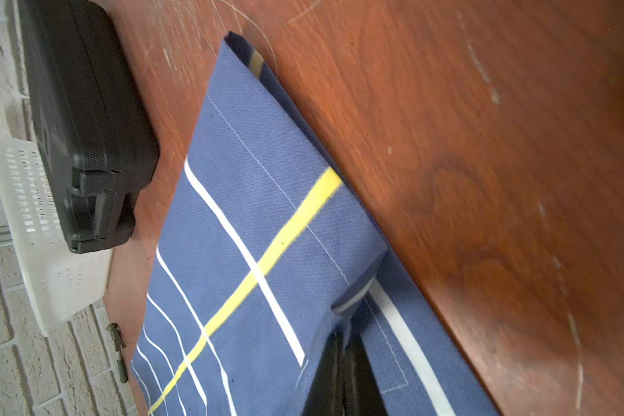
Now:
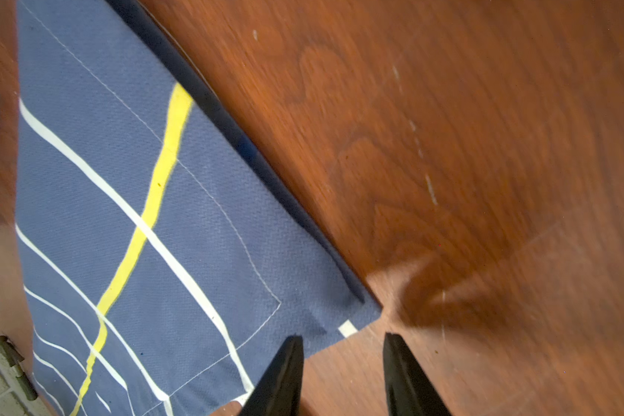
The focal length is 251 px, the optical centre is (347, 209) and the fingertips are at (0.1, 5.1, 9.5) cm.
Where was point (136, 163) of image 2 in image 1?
[265, 221]
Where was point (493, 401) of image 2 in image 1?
out of view
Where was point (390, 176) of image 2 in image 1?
[522, 303]
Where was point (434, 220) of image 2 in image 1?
[575, 361]
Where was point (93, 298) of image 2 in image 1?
[203, 320]
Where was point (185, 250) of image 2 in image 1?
[291, 302]
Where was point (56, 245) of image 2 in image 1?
[179, 270]
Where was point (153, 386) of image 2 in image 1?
[234, 415]
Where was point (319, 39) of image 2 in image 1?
[456, 165]
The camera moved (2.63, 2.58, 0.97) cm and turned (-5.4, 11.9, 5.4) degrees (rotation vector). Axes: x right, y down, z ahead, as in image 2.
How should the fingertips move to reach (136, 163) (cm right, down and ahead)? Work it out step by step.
In image 1: (265, 221)
Lens distortion: small
With the camera's turn undone = (265, 221) rotated by (5.4, -11.9, -5.4) degrees = (203, 208)
Shift in x = 203 - 136 = 67 px
Pixels from centre = 203 - 347 = -144 px
Depth = (focal length * move right - pixels from centre * move ahead) / shift = (251 * 2.63 - (-144) * 0.97) / 67 = (660.13 - (-139.68)) / 67 = 799.81 / 67 = 11.9 cm
Right of the camera ~ -10.0 cm
Down from the camera ~ -2.0 cm
From the fingertips = (right, down, depth) - fingertips = (-10.0, -2.0, 11.9) - (0.1, 5.1, 9.5) = (-10.1, -7.1, 2.4) cm
Is that point where the fingertips would close? no
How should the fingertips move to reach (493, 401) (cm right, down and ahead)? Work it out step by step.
In image 1: out of view, so can't triangulate
Depth by eye ~ 9.5 cm
Right of the camera ~ 5.5 cm
Down from the camera ~ 6.8 cm
From the fingertips = (right, down, depth) - fingertips = (5.5, 6.8, 9.5) - (0.1, 5.1, 9.5) = (5.4, 1.7, 0.0) cm
Is that point where the fingertips would close? no
